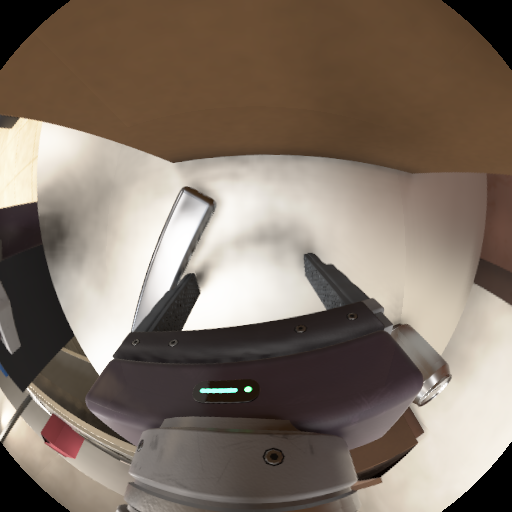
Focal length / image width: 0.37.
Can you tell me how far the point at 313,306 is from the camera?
0.198m

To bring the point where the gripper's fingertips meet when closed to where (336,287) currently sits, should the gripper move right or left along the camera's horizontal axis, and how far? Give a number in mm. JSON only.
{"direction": "right", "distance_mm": 55}

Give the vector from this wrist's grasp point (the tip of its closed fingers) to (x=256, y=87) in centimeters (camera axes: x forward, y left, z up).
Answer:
(-14.0, -0.6, 7.3)

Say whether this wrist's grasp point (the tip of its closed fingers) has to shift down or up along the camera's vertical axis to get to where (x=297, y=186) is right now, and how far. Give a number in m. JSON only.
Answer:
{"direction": "up", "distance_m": 0.081}

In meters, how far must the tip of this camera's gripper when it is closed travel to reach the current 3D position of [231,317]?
0.055

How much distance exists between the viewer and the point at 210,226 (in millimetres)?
170

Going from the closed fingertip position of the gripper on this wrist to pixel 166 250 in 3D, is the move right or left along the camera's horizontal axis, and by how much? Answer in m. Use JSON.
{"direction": "left", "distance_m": 0.074}

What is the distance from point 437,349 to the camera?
253mm

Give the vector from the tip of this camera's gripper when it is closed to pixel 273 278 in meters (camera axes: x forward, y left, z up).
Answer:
(0.002, -0.023, -0.004)

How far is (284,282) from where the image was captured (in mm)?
188

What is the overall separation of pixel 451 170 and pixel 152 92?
0.214 meters

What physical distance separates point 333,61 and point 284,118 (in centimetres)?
4.6

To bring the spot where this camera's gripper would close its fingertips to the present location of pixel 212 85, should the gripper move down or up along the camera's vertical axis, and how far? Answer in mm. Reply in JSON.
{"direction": "up", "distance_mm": 72}

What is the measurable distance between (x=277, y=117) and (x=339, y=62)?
0.047 meters

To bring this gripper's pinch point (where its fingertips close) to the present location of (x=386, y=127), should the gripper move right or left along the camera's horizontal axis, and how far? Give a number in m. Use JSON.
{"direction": "right", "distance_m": 0.069}

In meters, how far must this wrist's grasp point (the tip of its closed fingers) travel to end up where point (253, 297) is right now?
0.026

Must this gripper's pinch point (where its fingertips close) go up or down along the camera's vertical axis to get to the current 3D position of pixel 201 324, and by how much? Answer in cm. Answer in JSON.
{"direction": "down", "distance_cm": 6.0}

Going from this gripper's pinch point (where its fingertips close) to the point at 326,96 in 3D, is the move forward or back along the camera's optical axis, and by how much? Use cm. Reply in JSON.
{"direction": "back", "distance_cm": 13.7}

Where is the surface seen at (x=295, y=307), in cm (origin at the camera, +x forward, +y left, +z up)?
(19.8, -4.3, -5.6)

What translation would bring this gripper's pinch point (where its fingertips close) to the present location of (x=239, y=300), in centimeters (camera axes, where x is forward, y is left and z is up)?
(0.9, 1.1, -2.8)
